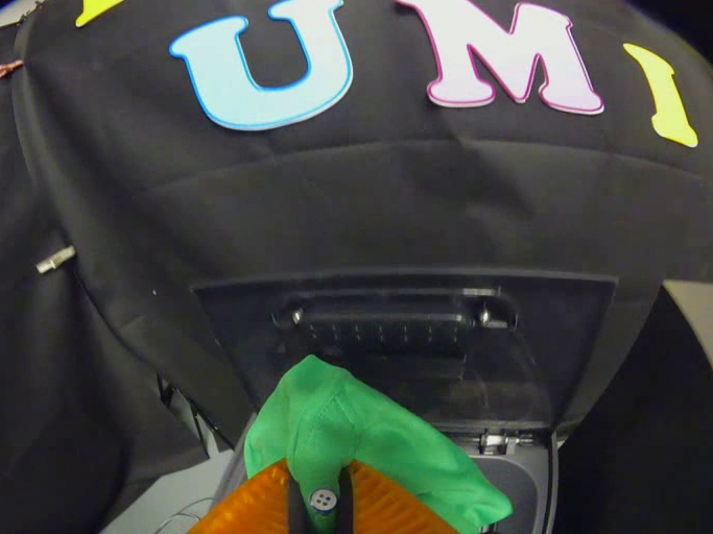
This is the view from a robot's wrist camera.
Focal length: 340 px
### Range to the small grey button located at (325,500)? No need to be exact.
9cm

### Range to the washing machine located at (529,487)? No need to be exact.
24cm

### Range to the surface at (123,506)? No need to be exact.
81cm

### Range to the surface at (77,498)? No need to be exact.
60cm

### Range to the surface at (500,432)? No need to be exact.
31cm

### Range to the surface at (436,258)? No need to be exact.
68cm

